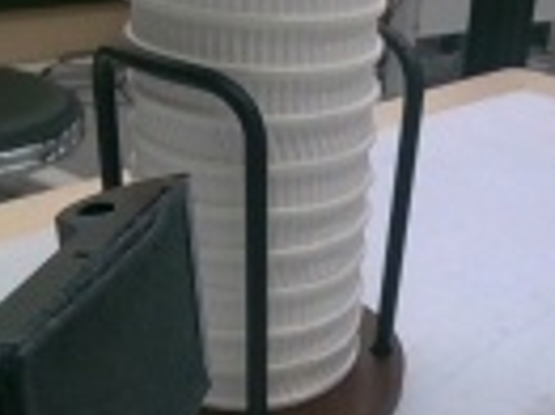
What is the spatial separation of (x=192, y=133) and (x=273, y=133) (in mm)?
23

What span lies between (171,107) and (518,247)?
23.7 centimetres

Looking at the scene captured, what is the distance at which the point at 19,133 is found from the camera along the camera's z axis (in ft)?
3.82

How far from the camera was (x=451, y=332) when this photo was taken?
378 mm

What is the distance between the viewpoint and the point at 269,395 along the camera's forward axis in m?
0.31

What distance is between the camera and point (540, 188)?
0.52 meters

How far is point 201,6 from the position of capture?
0.848 feet

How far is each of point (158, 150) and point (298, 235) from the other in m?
0.05

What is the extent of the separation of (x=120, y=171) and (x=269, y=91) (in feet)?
0.23

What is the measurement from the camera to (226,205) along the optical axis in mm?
281

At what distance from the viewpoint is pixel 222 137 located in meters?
0.27

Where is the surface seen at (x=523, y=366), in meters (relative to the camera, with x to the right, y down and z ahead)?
(0.098, 0.064, 0.356)

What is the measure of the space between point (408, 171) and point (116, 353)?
0.774 ft

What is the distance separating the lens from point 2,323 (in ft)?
0.25

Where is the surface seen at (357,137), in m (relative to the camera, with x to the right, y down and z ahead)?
(0.026, -0.022, 0.290)

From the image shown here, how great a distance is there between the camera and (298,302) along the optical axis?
300 mm

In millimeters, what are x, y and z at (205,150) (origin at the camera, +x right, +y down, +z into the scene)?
(-19, -16, 275)
